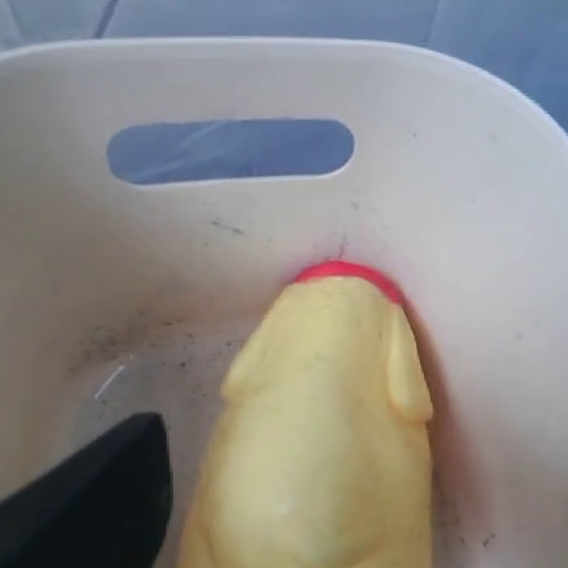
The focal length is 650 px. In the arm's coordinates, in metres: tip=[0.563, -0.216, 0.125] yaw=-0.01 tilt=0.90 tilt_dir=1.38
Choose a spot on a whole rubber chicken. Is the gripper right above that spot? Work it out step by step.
Whole rubber chicken: at (305, 538)
Going straight down, the gripper lands at: (324, 528)
Error right in the image ≈ -0.005 m
Error up in the image ≈ -0.003 m
Image right, in the arm's axes = (cos(yaw), sin(yaw)) = (cos(-0.01), sin(-0.01)) = (1.000, -0.010)
Image up, in the arm's axes = (-sin(yaw), cos(yaw)) = (0.010, 1.000)
Move = error right × image right + error up × image up = -0.005 × (1.000, -0.010) + (-0.003) × (0.010, 1.000) = (-0.005, -0.003) m
New position = tip + move = (0.563, -0.216) + (-0.005, -0.003) = (0.558, -0.219) m
Length of the move = √((-0.005)² + (-0.003)²) = 0.006 m
Lined up (within 0.02 m)? 0.006 < 0.02, so yes
